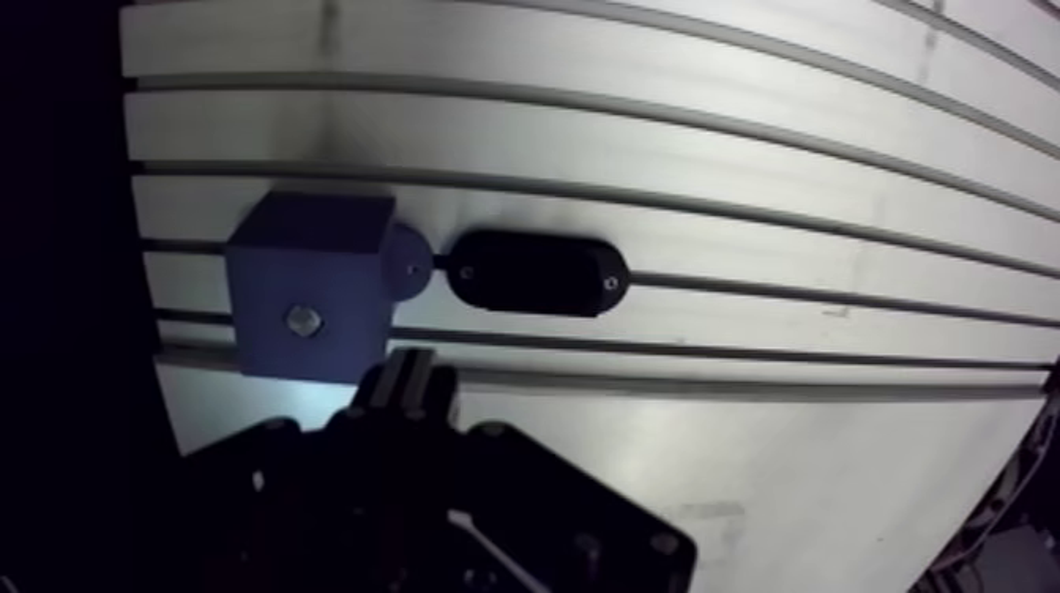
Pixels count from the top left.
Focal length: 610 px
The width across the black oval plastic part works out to 0.042 m.
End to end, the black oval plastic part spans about 0.104 m.
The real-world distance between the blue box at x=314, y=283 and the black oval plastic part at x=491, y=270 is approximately 0.103 m.
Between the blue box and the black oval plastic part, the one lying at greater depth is the black oval plastic part.
